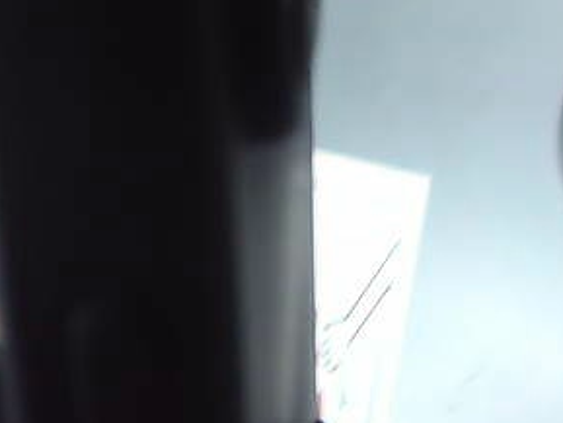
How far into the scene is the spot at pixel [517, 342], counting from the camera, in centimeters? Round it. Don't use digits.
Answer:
seventeen centimetres
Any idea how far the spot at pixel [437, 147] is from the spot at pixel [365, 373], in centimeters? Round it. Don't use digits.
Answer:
six centimetres
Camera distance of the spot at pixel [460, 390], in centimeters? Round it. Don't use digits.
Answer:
nineteen centimetres
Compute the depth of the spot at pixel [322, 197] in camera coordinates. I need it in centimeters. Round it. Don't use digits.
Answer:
twenty-six centimetres
